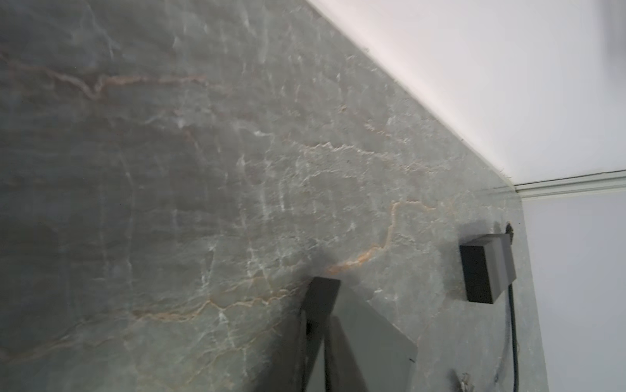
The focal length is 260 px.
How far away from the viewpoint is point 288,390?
6.7 centimetres

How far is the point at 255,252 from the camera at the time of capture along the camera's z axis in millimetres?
149

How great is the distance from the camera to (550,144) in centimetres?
48.9

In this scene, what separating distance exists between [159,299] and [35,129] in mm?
76

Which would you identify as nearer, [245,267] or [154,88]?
[154,88]

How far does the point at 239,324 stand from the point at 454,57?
13.16 inches

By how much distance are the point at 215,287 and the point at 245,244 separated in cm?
2.4

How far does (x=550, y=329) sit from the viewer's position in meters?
0.632

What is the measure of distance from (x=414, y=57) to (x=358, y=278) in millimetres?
241

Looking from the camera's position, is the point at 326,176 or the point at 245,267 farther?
the point at 326,176

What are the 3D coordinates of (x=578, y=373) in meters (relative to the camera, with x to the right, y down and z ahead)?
(0.582, 0.362, 0.595)

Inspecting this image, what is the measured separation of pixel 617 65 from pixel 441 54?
0.213 m

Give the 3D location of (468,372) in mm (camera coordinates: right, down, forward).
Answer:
(171, 181, 298)

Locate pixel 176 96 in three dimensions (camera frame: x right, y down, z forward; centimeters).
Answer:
(-6.8, -4.7, 12.9)

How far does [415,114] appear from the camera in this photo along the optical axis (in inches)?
12.27

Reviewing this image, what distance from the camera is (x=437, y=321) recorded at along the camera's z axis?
283mm

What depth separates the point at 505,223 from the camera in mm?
526

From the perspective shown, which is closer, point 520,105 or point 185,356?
point 185,356

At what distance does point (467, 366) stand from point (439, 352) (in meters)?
0.075

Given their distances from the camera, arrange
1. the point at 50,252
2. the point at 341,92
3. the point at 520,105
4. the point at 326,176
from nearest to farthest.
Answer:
the point at 50,252 → the point at 326,176 → the point at 341,92 → the point at 520,105

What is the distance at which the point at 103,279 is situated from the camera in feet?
0.339

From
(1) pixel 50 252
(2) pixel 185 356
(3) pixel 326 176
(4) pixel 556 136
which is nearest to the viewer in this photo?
(1) pixel 50 252

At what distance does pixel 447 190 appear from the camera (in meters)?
0.347
